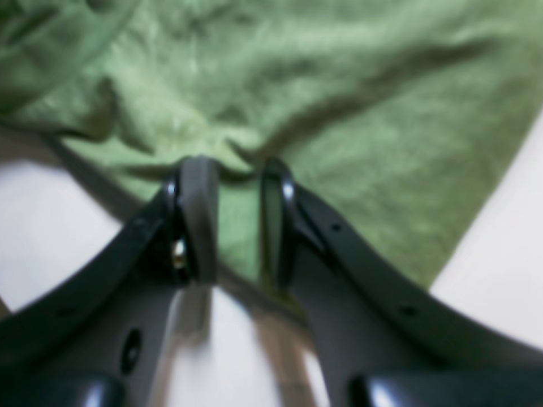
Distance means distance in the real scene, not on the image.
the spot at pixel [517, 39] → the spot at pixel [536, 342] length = 4 in.
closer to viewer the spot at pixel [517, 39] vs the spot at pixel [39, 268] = The spot at pixel [517, 39].
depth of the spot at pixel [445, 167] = 4 in.
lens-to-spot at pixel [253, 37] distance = 4 in.
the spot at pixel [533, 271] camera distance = 5 in.
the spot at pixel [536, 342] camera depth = 5 in.
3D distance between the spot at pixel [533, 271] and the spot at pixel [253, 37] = 5 in.
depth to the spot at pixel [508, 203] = 5 in.
